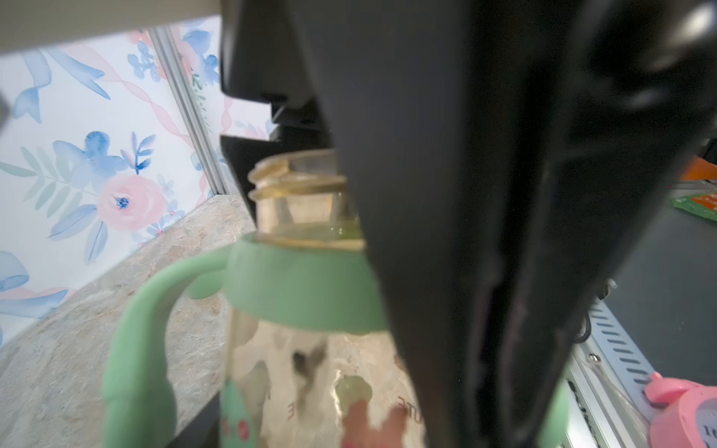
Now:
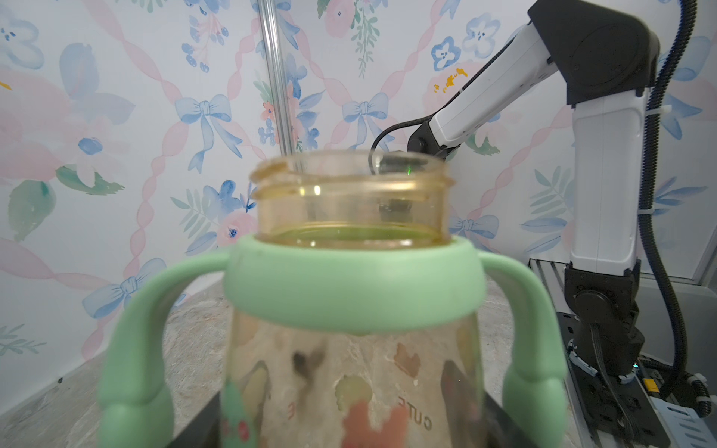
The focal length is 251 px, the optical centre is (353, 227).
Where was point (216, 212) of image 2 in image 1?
[86, 177]
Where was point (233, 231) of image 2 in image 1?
[123, 200]
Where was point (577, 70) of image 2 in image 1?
moved
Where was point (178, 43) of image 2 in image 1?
out of view
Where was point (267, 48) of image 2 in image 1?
out of view
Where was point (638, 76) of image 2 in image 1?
moved
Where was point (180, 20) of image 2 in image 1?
out of view
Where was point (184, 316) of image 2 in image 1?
[66, 319]
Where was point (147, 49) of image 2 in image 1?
out of view
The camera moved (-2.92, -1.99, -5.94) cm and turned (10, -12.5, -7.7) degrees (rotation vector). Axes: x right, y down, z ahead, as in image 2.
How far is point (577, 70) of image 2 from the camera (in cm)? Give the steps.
Match in image 1: it moved, so can't triangulate
Depth by eye: about 26.9 cm
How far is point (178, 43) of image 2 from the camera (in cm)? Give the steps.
Match in image 1: out of view, so can't triangulate
Depth by eye: about 55.2 cm
